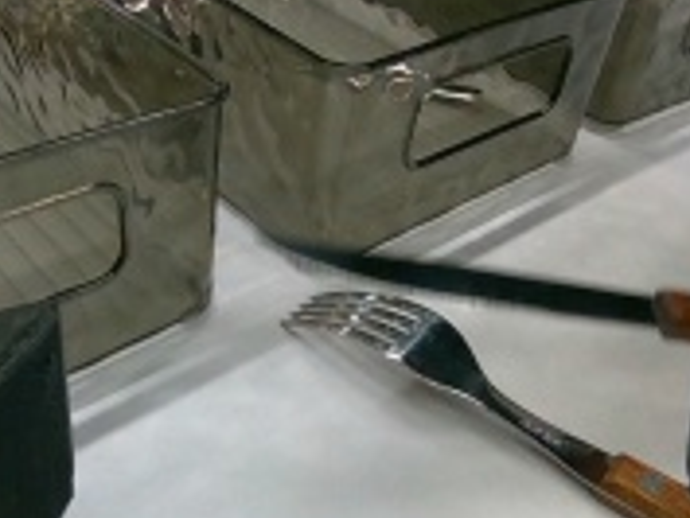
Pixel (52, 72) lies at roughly 29.5 cm from the camera.
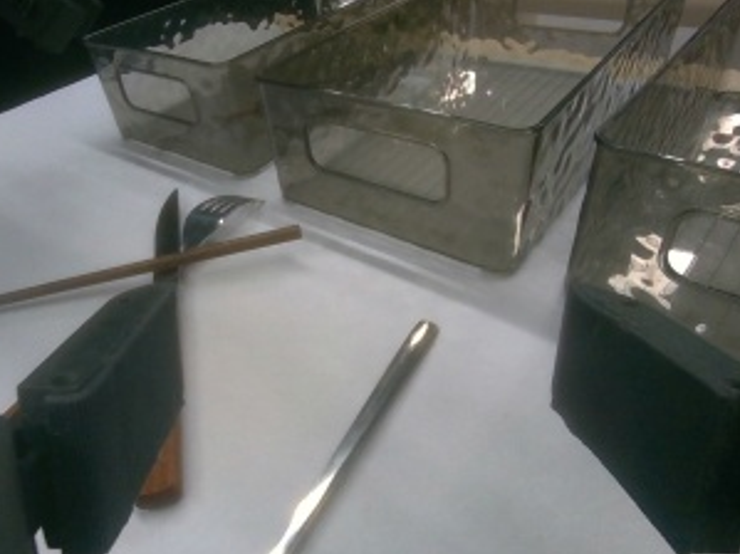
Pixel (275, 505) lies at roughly 18.4 cm from the camera.
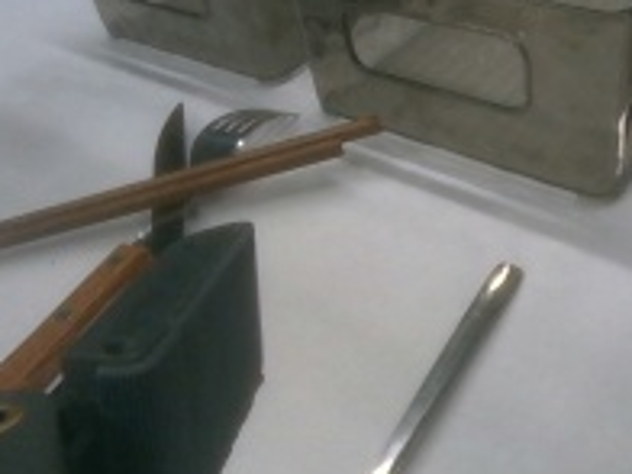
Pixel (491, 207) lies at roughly 26.1 cm from the camera.
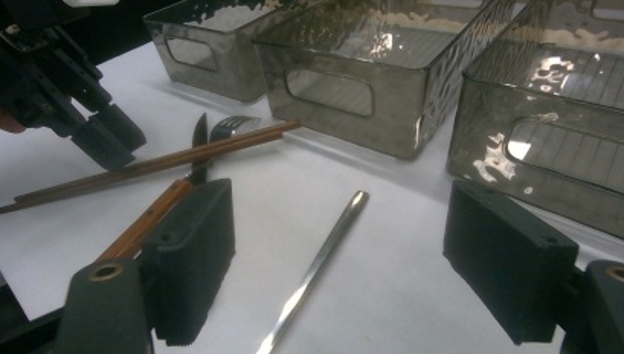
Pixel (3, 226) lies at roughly 25.9 cm from the camera.
